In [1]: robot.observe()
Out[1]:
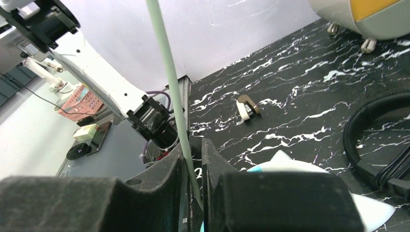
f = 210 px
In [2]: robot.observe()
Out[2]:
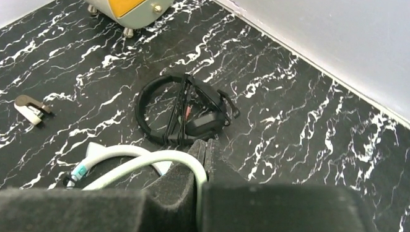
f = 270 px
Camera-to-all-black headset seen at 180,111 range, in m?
~0.586 m
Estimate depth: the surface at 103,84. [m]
~0.621 m
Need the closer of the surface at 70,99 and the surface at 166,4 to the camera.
the surface at 70,99
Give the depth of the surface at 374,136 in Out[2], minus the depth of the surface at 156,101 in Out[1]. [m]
0.132 m
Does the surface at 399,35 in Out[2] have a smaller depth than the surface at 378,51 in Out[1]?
no
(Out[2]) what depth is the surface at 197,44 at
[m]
~0.697 m
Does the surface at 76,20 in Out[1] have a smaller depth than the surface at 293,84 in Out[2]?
yes
